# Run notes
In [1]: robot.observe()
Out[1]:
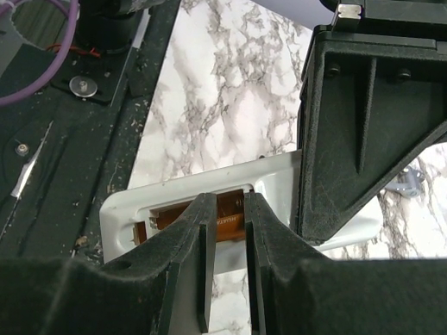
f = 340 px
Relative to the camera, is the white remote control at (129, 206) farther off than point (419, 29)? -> yes
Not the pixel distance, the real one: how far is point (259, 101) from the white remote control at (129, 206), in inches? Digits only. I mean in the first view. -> 15.3
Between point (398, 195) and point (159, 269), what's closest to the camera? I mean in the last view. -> point (159, 269)
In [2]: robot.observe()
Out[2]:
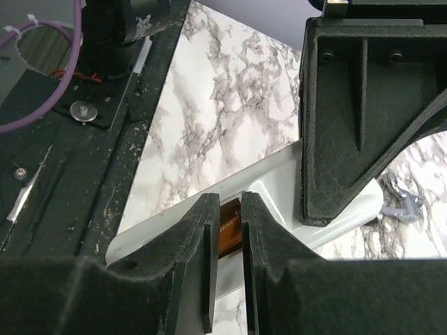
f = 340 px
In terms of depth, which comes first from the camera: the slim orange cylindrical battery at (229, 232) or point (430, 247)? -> slim orange cylindrical battery at (229, 232)
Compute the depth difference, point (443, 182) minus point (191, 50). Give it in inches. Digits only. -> 4.3
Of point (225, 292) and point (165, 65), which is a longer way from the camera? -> point (165, 65)
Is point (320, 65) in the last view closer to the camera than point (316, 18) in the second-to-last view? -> yes
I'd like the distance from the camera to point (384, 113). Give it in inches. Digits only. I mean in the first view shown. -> 5.6
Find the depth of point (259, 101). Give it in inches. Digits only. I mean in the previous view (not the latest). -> 20.4
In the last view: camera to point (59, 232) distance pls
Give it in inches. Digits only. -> 13.7
